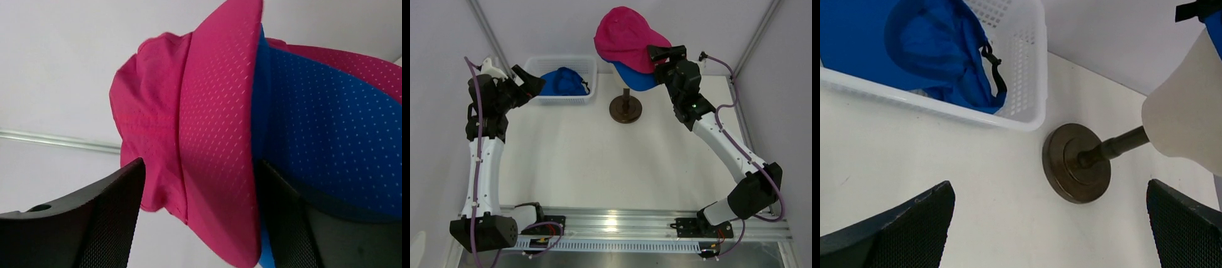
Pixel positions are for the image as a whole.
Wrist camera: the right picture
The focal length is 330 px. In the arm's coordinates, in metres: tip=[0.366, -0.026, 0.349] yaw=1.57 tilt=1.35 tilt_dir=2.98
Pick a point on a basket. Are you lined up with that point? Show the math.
Basket: at (1026, 56)
Where the gripper would land if lowered vertically: (897, 254)
Gap right in the image ≈ 0.133 m
Gap up in the image ≈ 0.323 m
Image right, in the arm's axes = (cos(yaw), sin(yaw)) = (cos(1.57), sin(1.57)) = (0.001, 1.000)
Image up, in the arm's axes = (-sin(yaw), cos(yaw)) = (-1.000, 0.001)
Move = gap right × image right + gap up × image up = 0.133 × (0.001, 1.000) + 0.323 × (-1.000, 0.001) = (-0.323, 0.133) m
Target = tip + move = (0.366, -0.026) + (-0.323, 0.133) = (0.043, 0.107) m
Distance to move = √((-0.323)² + 0.133²) = 0.349 m
Lined up (within 0.02 m)? 0.349 ≥ 0.02, so no
